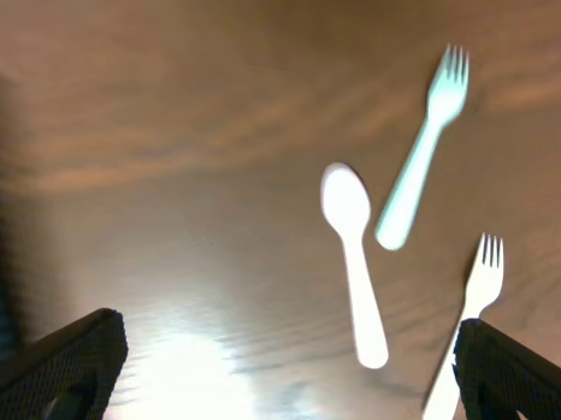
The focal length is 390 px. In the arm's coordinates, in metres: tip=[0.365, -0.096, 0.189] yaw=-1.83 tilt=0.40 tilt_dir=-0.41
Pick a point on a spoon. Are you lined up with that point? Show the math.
Spoon: pixel (354, 276)
Where the gripper would land: (270, 239)
Offset right in the picture ≈ 0.065 m
Offset up in the picture ≈ -0.029 m
Picture right, in the arm's axes = (cos(yaw), sin(yaw)) = (cos(-1.83), sin(-1.83)) = (-0.256, -0.967)
Picture up, in the arm's axes = (-sin(yaw), cos(yaw)) = (0.967, -0.256)
Move = offset right * picture right + offset up * picture up = 0.065 * (-0.256, -0.967) + (-0.029) * (0.967, -0.256) = (-0.045, -0.055) m
New position = tip + move = (0.365, -0.096) + (-0.045, -0.055) = (0.320, -0.151) m
Length of the move = sqrt((-0.045)^2 + (-0.055)^2) = 0.071 m
Lined up (within 0.02 m)? 0.071 >= 0.02, so no
